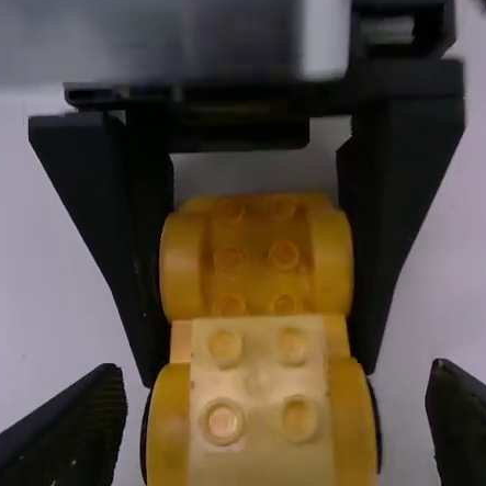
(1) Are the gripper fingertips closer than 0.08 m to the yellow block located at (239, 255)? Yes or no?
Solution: Yes.
